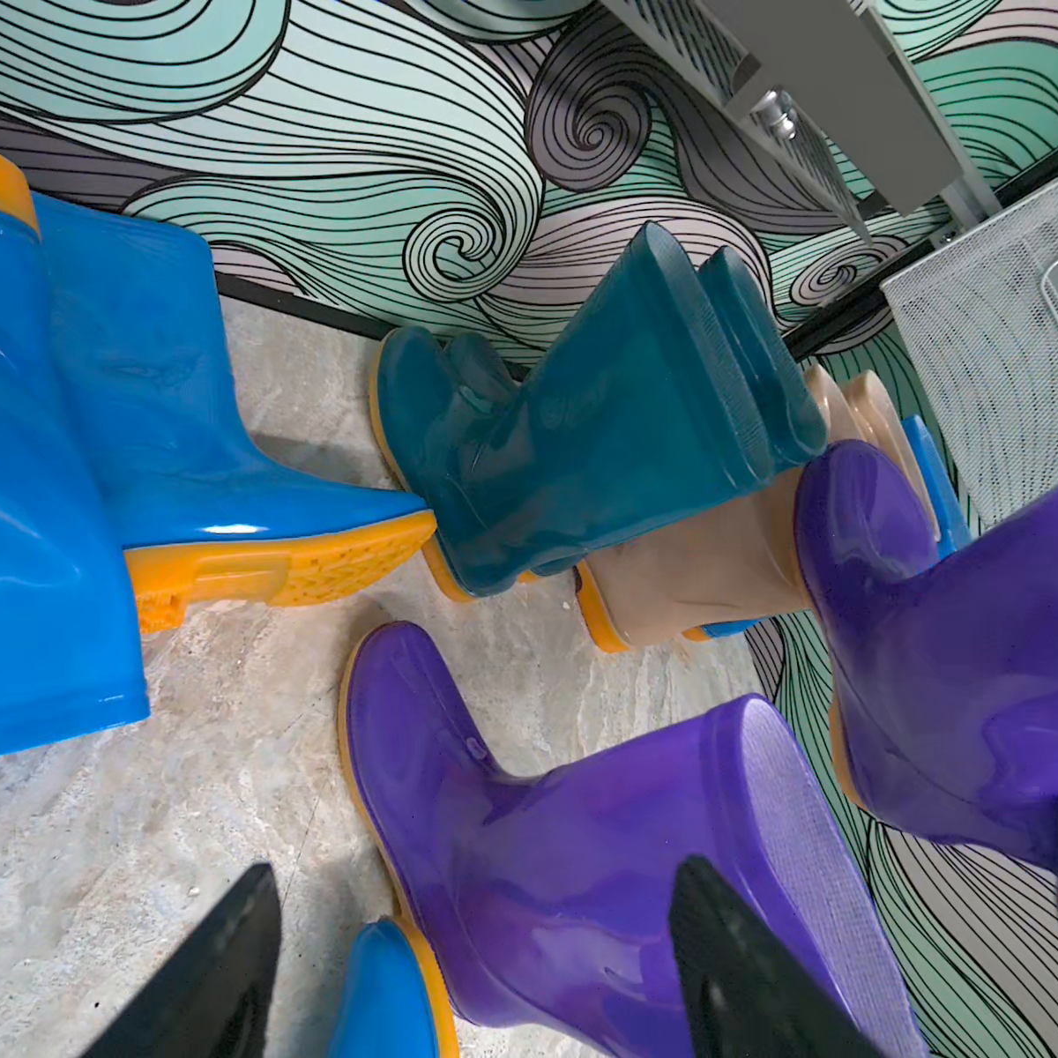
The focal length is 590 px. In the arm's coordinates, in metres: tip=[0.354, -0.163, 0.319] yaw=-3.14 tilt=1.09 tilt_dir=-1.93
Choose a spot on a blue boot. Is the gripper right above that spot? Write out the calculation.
Blue boot: at (633, 435)
Where the gripper would land: (152, 892)
Error right in the image ≈ 0.181 m
Error up in the image ≈ 0.229 m
Image right, in the arm's axes = (cos(yaw), sin(yaw)) = (cos(-3.14), sin(-3.14)) = (-1.000, -0.002)
Image up, in the arm's axes = (-sin(yaw), cos(yaw)) = (0.002, -1.000)
Move = error right × image right + error up × image up = 0.181 × (-1.000, -0.002) + 0.229 × (0.002, -1.000) = (-0.181, -0.229) m
Target = tip + move = (0.354, -0.163) + (-0.181, -0.229) = (0.173, -0.392) m
Length of the move = √((-0.181)² + (-0.229)²) = 0.292 m
Lined up (within 0.02 m)? 0.292 ≥ 0.02, so no
